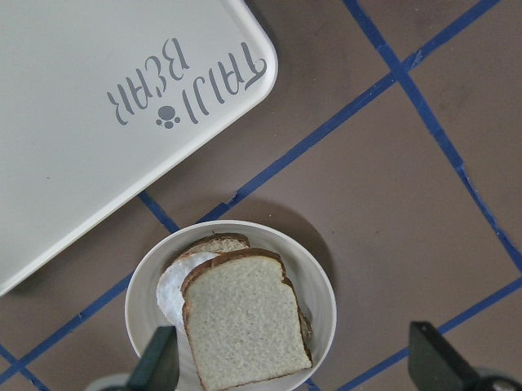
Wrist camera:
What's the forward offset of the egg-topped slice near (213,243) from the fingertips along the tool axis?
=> roughly 18.6 centimetres
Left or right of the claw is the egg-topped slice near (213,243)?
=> left
